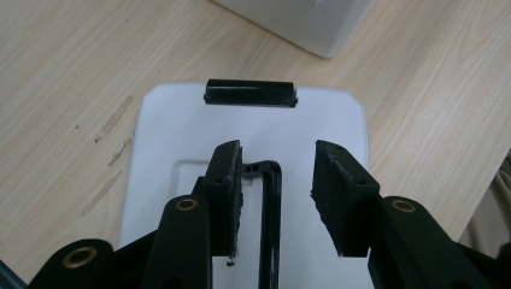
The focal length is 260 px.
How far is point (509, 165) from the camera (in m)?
0.23
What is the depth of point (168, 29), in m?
0.24
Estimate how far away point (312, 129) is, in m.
0.20
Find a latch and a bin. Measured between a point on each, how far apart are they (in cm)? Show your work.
Latch: at (251, 93), depth ≈ 19.9 cm
Bin: at (312, 23), depth ≈ 19.4 cm
Difference across the image ≈ 6.9 cm
Depth difference = 19.9 - 19.4 = 0.5 cm
Total distance = sqrt(difference across the image^2 + depth difference^2) = sqrt(6.9^2 + 0.5^2) = 6.9 cm
